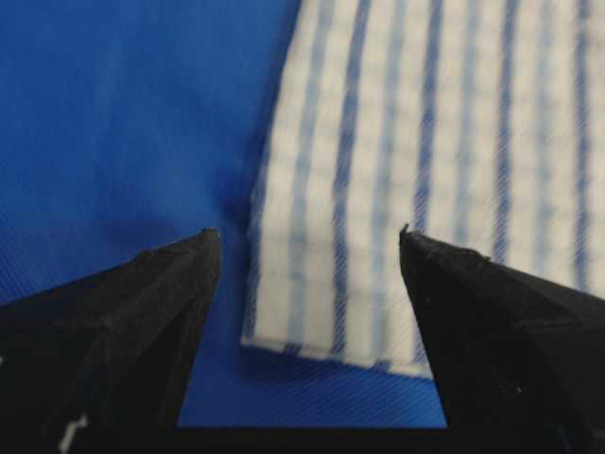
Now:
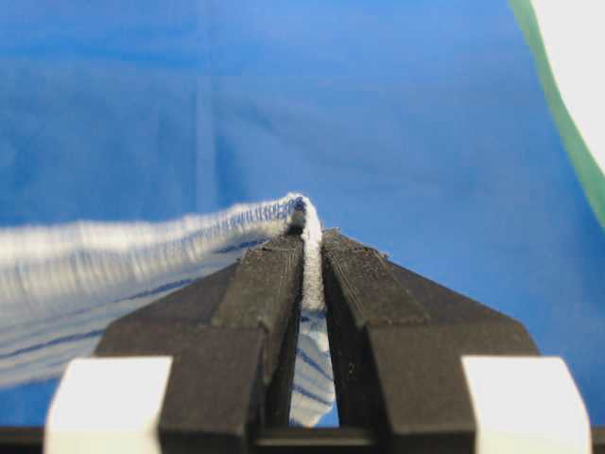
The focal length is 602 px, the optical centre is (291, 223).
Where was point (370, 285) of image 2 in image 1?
on the gripper
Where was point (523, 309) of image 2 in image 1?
out of view
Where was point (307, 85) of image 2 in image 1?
out of view
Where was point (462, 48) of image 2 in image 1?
out of view
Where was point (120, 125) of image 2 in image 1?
out of view
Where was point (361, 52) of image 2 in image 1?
out of view
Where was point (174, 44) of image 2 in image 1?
out of view
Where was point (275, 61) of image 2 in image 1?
out of view
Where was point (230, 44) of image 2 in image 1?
out of view
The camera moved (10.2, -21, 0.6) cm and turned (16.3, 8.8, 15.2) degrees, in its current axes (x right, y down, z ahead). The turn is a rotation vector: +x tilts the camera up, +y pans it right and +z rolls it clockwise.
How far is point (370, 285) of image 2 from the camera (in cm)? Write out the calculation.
Match in image 1: it moves with the camera, so can't triangulate
Estimated depth ≈ 10.1 cm
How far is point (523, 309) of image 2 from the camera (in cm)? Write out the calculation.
Match in image 1: out of view, so can't triangulate
Estimated depth ≈ 35.9 cm
